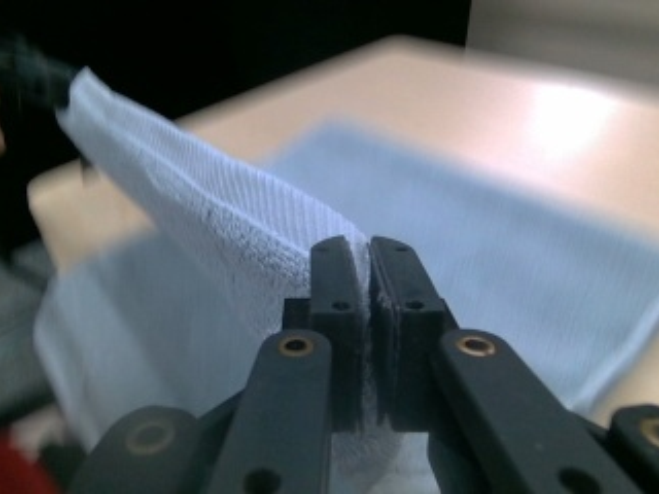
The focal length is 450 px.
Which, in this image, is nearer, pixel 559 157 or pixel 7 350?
pixel 559 157

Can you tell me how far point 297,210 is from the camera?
0.113m

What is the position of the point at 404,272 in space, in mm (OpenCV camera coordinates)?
(15, 5, 89)

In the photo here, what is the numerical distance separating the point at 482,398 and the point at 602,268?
1.017ft

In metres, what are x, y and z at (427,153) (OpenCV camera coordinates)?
(0.101, -0.098, 0.468)

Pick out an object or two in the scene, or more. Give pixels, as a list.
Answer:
- towel [223, 221]

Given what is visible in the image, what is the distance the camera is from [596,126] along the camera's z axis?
47.1 cm

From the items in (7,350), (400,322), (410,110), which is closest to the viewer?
(400,322)

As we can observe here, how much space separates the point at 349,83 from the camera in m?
0.650

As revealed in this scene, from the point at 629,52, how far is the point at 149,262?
158.4 cm

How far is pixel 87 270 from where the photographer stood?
0.387 metres

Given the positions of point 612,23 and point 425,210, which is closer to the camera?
point 425,210

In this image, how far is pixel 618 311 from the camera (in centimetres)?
28.6

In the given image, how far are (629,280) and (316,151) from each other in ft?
1.044

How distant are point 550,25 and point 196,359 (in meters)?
1.672

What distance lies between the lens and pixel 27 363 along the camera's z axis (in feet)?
3.891

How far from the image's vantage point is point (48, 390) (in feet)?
1.519

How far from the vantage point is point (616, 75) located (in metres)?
1.435
